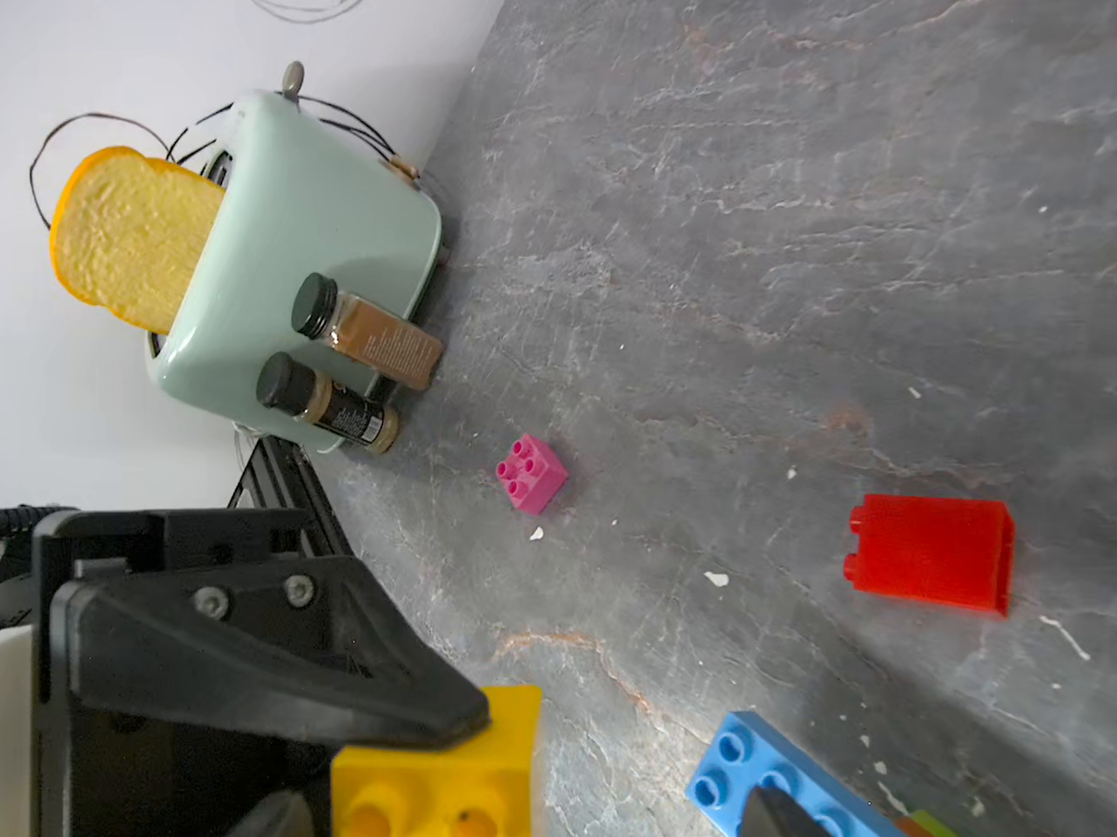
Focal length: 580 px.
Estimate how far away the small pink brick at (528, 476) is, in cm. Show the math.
Real span ≈ 3.5 cm
Edge pixels: (510, 499), (550, 449)
Apparent span = √((550 - 510)² + (499 - 449)²) = 64 px
Depth = focal length · real span / apparent span = 580 · 3.5 / 64 = 31.7 cm
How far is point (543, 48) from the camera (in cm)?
46.6
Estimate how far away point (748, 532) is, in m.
0.261
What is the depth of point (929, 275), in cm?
23.4
